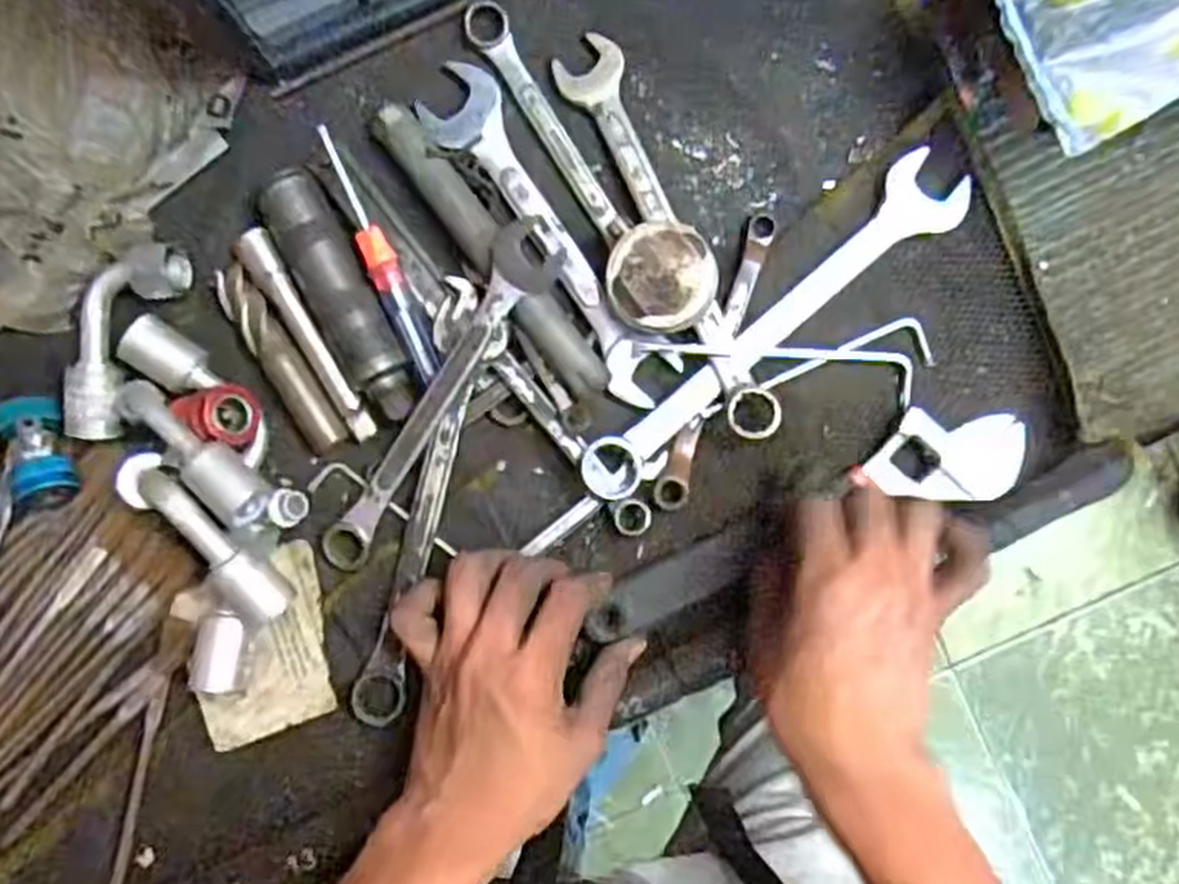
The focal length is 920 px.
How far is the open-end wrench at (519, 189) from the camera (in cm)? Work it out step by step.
Opposite edges: (444, 62), (639, 408)
Physical span across the line of sight: about 20.7 cm
Span in the image = sqrt((639 - 444)^2 + (408 - 62)^2) = 397 px
Depth = focal length * physical span / span in the image = 920 * 20.7 / 397 = 48.0 cm
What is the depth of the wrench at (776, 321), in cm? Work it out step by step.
Opposite edges: (619, 498), (968, 177)
Physical span across the line of sight: about 24.5 cm
Span in the image = sqrt((968 - 619)^2 + (498 - 177)^2) = 474 px
Depth = focal length * physical span / span in the image = 920 * 24.5 / 474 = 47.6 cm
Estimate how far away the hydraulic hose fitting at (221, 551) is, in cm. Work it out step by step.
Opposite edges: (123, 462), (278, 616)
Physical span across the line of sight: about 10.7 cm
Span in the image = sqrt((278 - 123)^2 + (616 - 462)^2) = 218 px
Depth = focal length * physical span / span in the image = 920 * 10.7 / 218 = 45.2 cm
